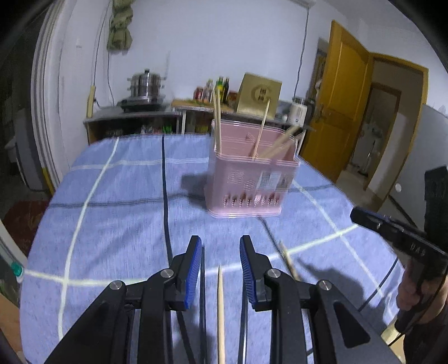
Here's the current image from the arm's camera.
more distant: the blue cloth table at x=117, y=224 or the yellow door at x=335, y=112:
the yellow door
depth difference (the gold box at x=258, y=94 farther than the loose wooden chopstick at x=220, y=308):
89.5 centimeters
distance the loose wooden chopstick at x=220, y=308 to the gold box at x=258, y=94:
126.8 centimeters
